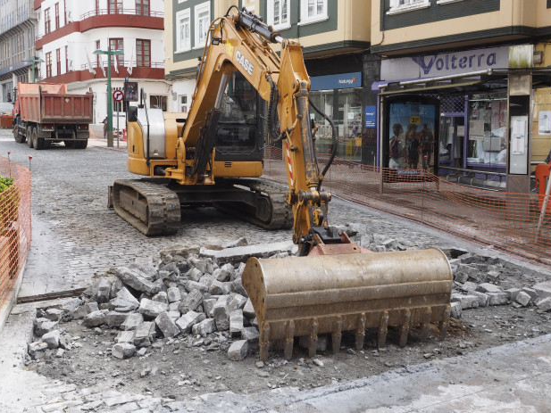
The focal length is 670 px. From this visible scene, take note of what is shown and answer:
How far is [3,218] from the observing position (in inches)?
332

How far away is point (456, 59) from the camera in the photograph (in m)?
19.0

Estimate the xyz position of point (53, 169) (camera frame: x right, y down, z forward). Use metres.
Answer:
(-7.46, -1.26, 22.46)

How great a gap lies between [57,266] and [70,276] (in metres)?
0.61

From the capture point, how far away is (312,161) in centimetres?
680

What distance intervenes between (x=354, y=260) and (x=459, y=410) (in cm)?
159

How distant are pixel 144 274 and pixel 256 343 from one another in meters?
2.35

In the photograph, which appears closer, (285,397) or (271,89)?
(285,397)

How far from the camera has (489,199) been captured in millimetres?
14114

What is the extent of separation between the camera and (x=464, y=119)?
65.2 feet

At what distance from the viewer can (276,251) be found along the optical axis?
30.9 ft

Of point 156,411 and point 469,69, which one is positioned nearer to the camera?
point 156,411

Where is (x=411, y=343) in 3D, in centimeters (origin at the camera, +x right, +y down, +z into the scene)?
(125, 126, 618)

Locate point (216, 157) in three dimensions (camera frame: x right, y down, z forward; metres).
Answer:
(-1.07, -0.90, 12.23)

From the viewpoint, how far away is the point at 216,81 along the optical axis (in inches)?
425

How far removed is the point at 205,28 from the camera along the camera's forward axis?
33005mm

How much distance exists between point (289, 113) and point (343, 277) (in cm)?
229

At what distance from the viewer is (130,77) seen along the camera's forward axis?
48449 millimetres

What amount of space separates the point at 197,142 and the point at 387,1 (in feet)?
37.3

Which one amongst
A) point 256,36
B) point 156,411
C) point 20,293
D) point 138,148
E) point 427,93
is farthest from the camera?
point 427,93

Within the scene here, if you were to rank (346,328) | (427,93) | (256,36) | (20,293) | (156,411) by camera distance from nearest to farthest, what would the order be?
(156,411) < (346,328) < (20,293) < (256,36) < (427,93)

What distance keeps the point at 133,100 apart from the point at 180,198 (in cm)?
2085

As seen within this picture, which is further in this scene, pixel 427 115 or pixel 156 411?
pixel 427 115
